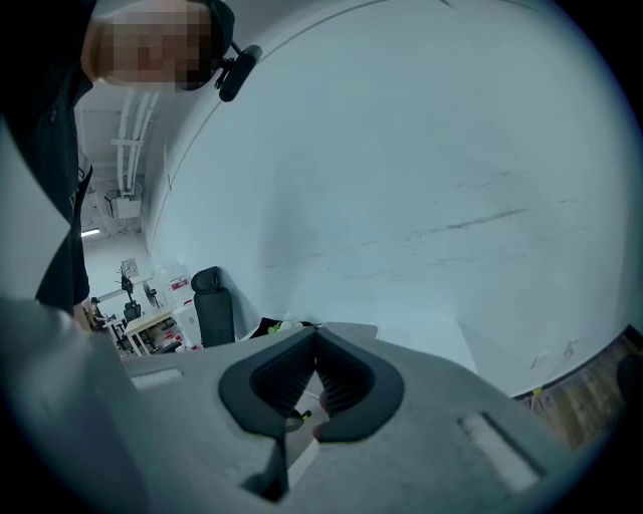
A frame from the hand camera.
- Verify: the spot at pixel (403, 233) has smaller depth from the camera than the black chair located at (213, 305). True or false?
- true
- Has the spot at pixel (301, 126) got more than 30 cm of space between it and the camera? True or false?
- true
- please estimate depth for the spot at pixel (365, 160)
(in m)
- Its depth is about 0.403 m.
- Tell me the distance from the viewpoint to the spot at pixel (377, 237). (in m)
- 0.448 m from the camera.
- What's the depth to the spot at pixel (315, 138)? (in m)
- Maybe 0.446 m.
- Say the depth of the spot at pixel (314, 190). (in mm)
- 499 mm, roughly.
